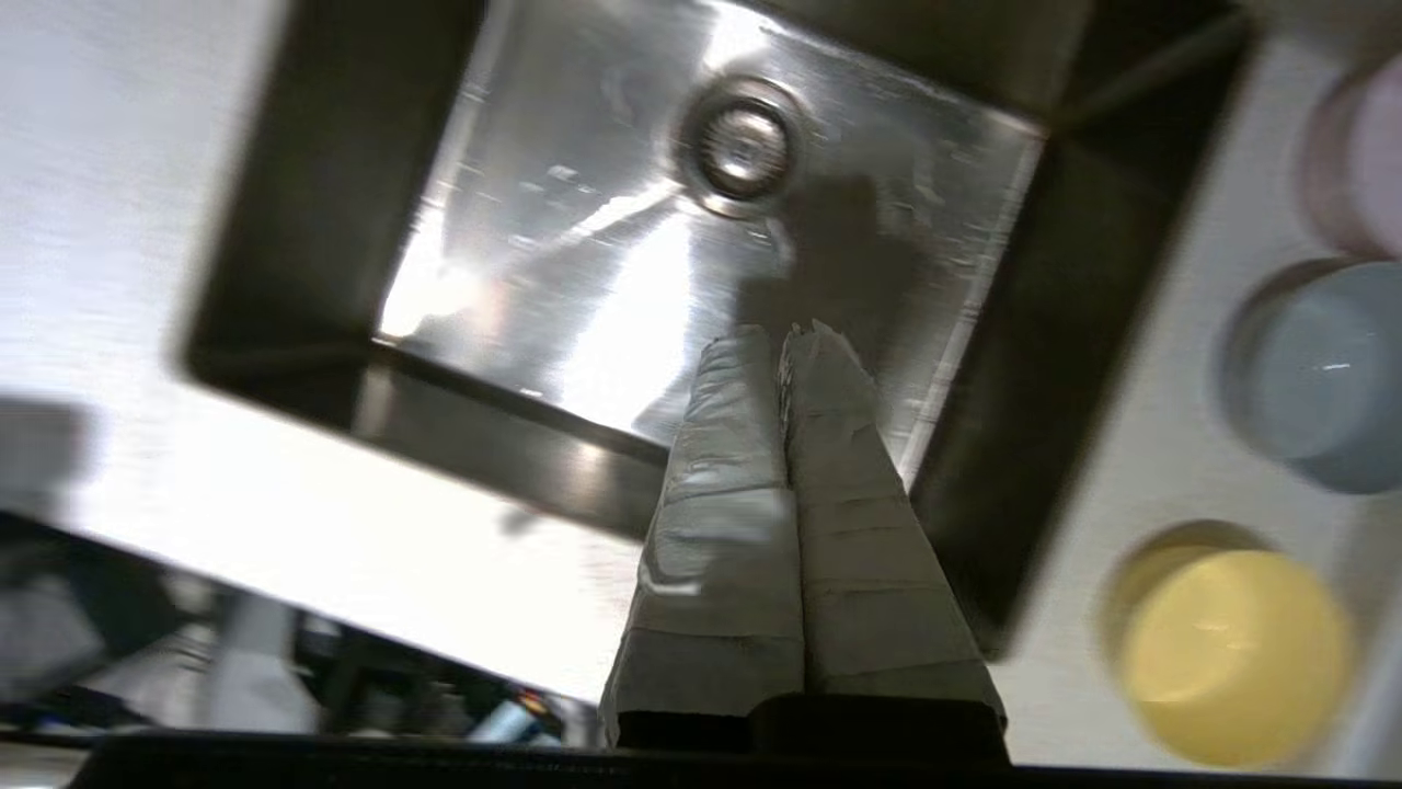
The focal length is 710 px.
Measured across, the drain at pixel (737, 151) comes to 0.100 meters.
